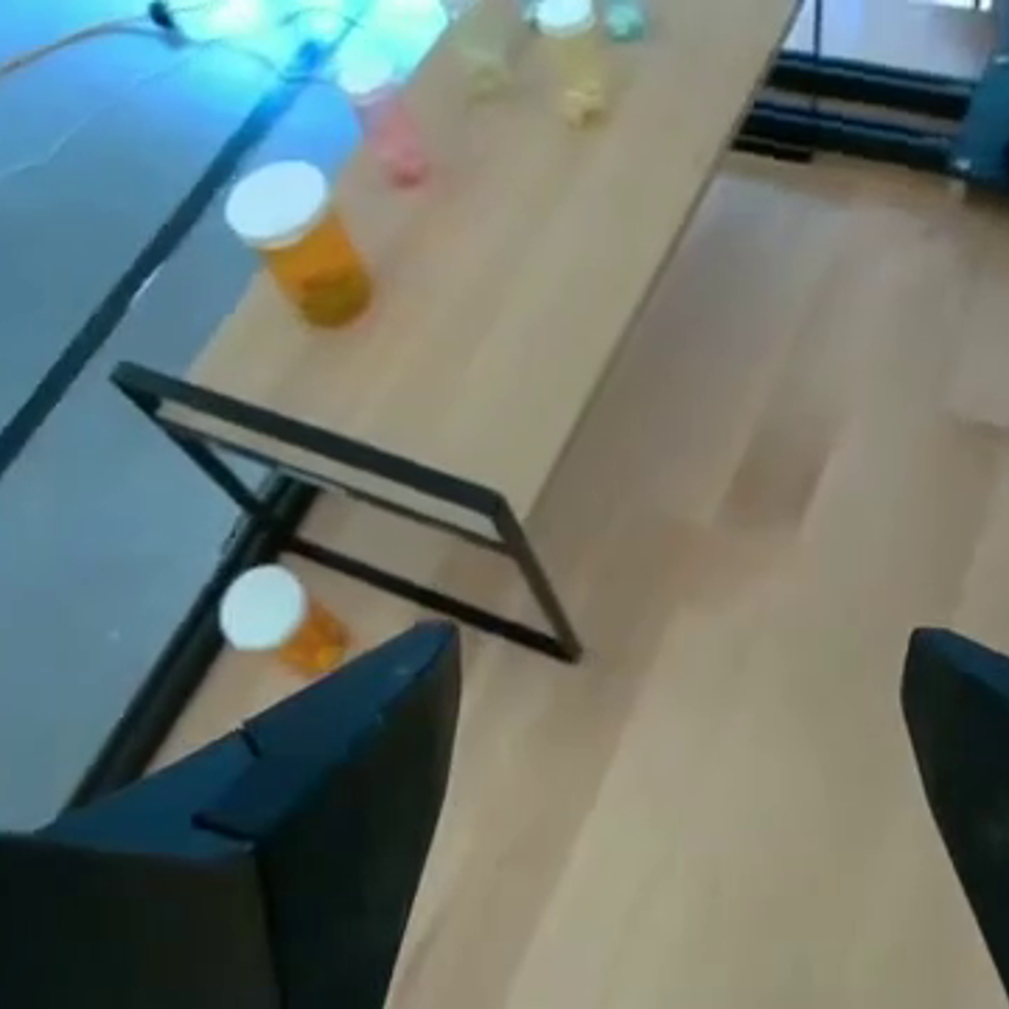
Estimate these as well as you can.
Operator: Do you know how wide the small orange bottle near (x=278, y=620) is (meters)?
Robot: It's about 0.038 m across.
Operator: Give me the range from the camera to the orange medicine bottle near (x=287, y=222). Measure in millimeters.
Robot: It's about 396 mm away.
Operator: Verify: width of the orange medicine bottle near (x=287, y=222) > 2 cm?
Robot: Yes
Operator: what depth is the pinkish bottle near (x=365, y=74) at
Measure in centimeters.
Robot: I'd say 43.9 cm.
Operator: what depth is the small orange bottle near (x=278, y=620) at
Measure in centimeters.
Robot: I'd estimate 46.5 cm.
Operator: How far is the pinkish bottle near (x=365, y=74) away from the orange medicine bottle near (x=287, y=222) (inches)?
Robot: Around 3.9 in.
